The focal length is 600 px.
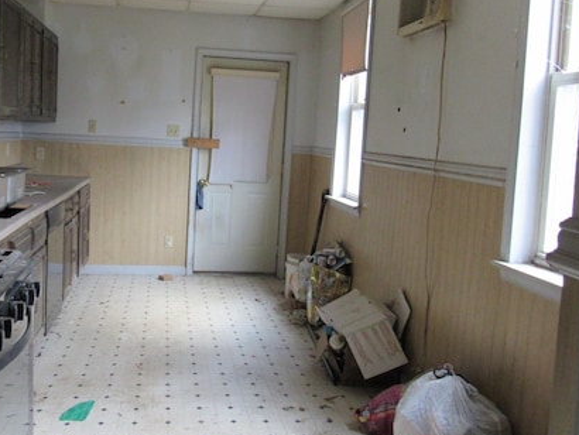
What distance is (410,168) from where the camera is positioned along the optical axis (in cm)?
345

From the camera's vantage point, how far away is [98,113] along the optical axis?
5394mm

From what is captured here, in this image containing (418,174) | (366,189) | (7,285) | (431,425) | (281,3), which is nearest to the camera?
(7,285)

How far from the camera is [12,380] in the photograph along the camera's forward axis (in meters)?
1.56

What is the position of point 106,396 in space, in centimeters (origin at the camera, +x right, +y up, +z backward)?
(-93, -91, -304)

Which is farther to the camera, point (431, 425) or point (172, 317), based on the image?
point (172, 317)

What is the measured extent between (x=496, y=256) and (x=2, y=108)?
290cm

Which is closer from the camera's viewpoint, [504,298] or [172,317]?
[504,298]

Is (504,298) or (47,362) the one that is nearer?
(504,298)

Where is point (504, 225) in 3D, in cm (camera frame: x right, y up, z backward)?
(86, -3, -252)

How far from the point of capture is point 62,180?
15.6 feet

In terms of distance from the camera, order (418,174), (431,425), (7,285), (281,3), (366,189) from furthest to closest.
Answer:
1. (281,3)
2. (366,189)
3. (418,174)
4. (431,425)
5. (7,285)

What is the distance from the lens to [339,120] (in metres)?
4.92

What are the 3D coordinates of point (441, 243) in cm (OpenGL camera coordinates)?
(74, -13, -309)

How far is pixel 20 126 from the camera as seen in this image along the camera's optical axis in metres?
5.18

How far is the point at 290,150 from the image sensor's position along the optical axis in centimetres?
574

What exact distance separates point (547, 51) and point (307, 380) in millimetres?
2098

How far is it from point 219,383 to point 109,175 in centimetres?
282

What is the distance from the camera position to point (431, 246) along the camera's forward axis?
3191 mm

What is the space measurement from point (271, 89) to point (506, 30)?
334cm

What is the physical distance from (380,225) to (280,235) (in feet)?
6.85

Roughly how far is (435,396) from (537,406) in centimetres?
37

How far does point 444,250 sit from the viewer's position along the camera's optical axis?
10.0 feet
